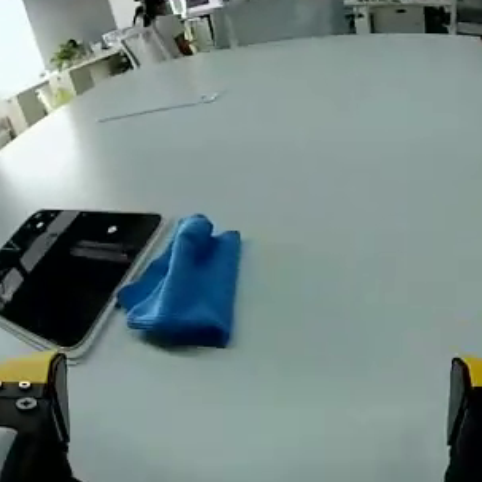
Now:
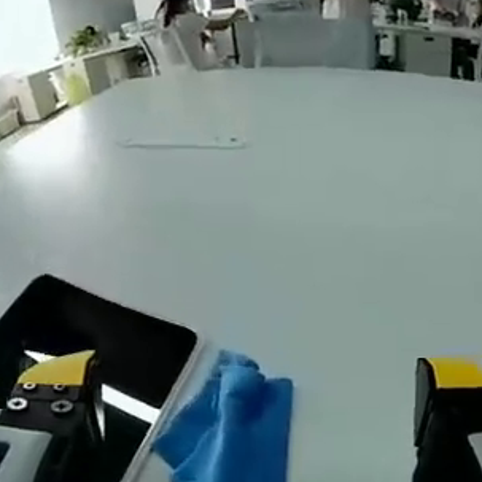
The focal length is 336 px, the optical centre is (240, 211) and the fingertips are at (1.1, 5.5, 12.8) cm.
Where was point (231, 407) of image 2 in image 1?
[180, 245]
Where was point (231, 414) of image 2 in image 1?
[180, 251]
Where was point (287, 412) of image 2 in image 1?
[235, 256]
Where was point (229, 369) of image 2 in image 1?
[183, 223]
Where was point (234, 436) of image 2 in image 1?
[183, 270]
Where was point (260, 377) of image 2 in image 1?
[209, 225]
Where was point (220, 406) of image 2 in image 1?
[173, 251]
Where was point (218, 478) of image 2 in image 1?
[164, 303]
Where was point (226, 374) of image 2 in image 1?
[180, 227]
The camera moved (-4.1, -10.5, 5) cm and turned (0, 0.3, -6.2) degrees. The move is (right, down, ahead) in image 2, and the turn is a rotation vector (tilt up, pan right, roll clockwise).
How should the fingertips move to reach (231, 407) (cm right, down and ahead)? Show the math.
Same point in image 1: (180, 245)
Lens distortion: too large to triangulate
Depth by eye ≈ 19.6 cm
Right of the camera ≈ -0.6 cm
Down from the camera ≈ 13.1 cm
From the fingertips = (right, down, depth) - fingertips = (-0.6, 13.1, 19.6) - (1.1, 5.5, 12.8) = (-1.7, 7.6, 6.8) cm
If I closed now, would that point be between the fingertips? no
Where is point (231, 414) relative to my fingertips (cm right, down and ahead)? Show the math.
Same point in image 1: (180, 251)
Lens distortion: too large to triangulate
Depth by eye ≈ 19.2 cm
Right of the camera ≈ -0.6 cm
Down from the camera ≈ 13.4 cm
From the fingertips = (right, down, depth) - fingertips = (-0.6, 13.4, 19.2) - (1.1, 5.5, 12.8) = (-1.7, 7.9, 6.4) cm
If I closed now, would that point be between the fingertips? no
